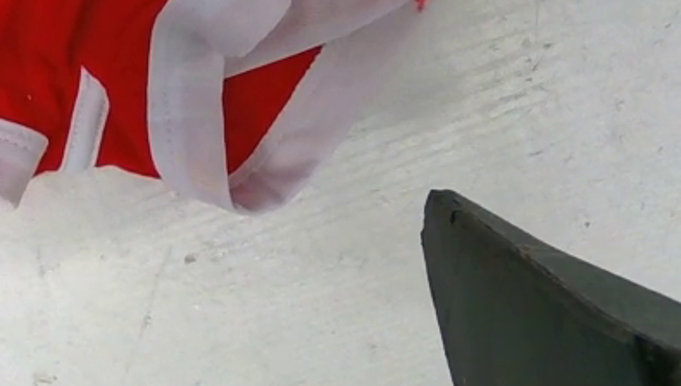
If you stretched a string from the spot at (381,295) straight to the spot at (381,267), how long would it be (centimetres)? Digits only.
1.0

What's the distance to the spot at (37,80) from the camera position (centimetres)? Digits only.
17.9

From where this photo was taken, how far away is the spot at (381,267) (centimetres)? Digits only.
22.8

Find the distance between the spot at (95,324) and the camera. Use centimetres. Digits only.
23.6

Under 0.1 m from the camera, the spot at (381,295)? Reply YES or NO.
NO

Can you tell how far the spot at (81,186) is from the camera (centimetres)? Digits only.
21.4

